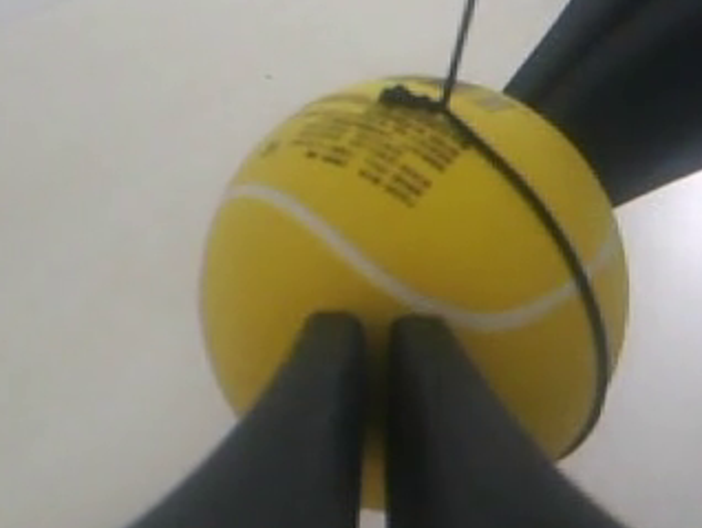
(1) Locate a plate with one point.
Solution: not in frame
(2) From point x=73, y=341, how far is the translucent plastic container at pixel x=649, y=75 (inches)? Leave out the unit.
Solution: not in view
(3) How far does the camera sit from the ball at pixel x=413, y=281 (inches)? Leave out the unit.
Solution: 5
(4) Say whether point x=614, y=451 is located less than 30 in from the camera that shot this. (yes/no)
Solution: yes
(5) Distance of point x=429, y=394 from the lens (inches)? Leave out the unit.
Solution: 4
